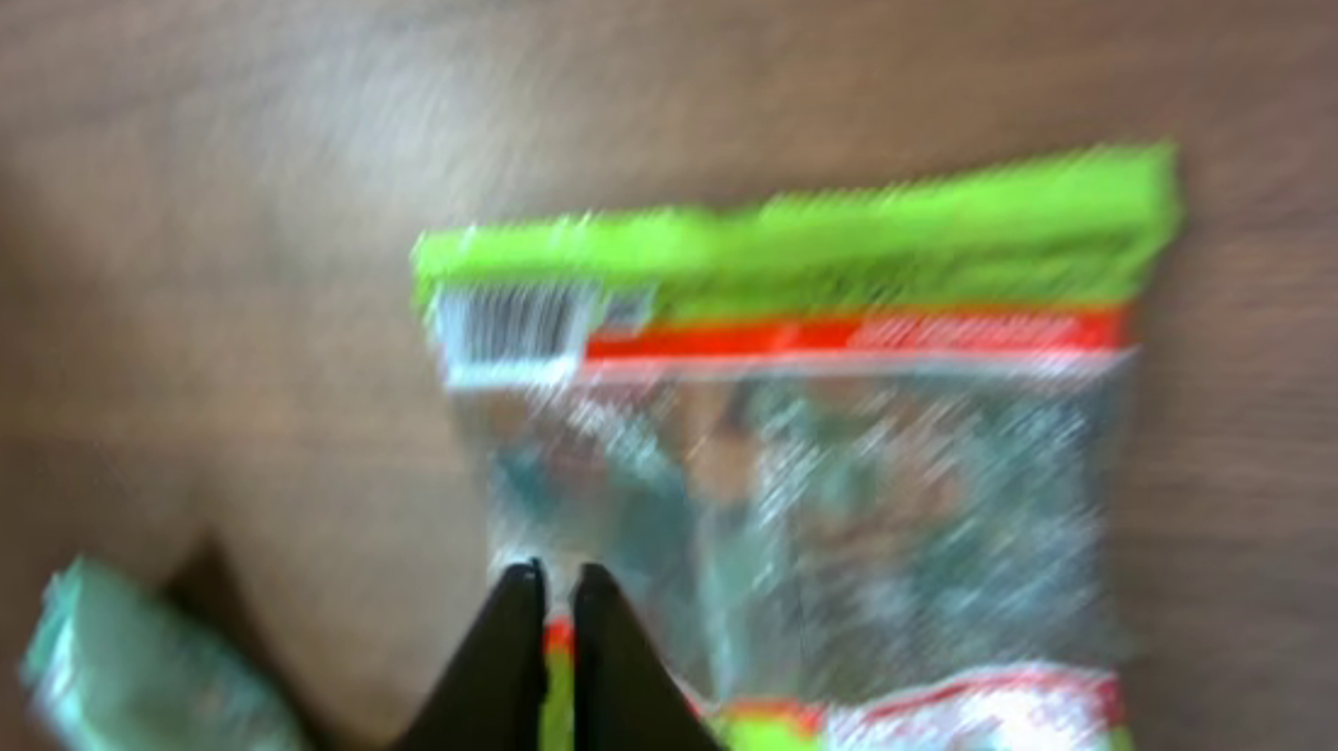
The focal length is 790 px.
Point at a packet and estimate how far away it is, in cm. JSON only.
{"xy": [784, 390], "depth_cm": 16.5}
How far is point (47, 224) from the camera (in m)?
0.25
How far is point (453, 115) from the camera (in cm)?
18.9
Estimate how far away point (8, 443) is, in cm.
27.7
